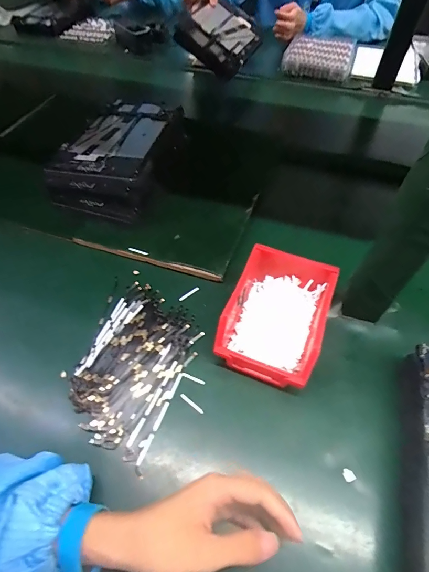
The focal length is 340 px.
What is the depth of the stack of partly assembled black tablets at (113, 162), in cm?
58.4
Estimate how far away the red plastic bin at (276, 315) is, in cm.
40.8
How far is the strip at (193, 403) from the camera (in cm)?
38.1
